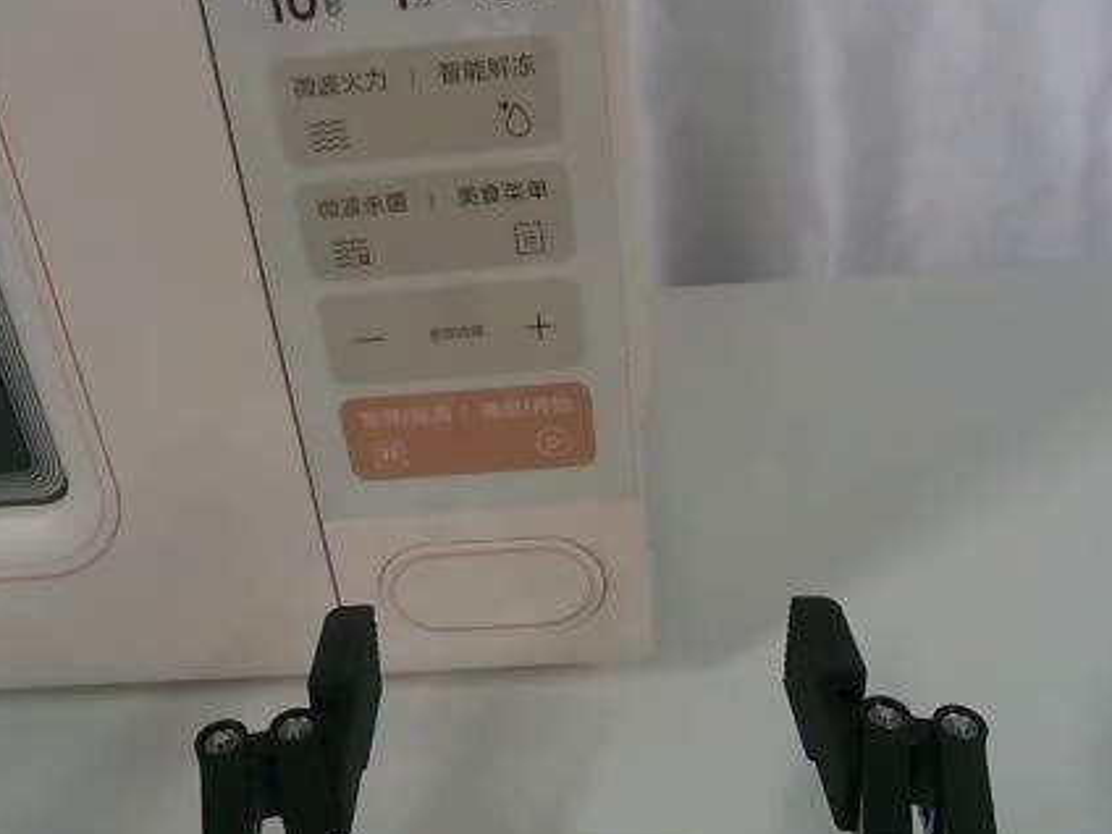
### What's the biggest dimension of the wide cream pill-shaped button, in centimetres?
5.7

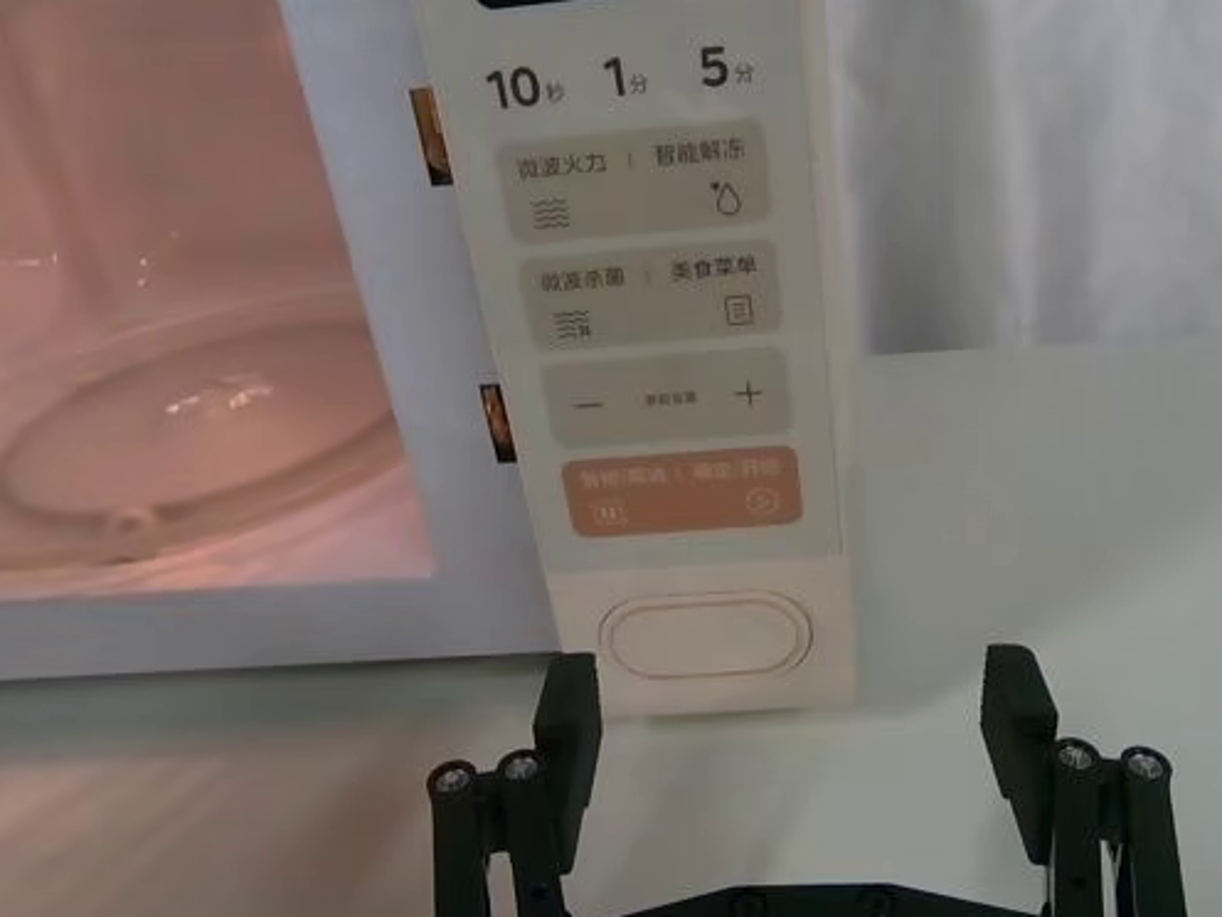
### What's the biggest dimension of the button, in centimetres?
5.7

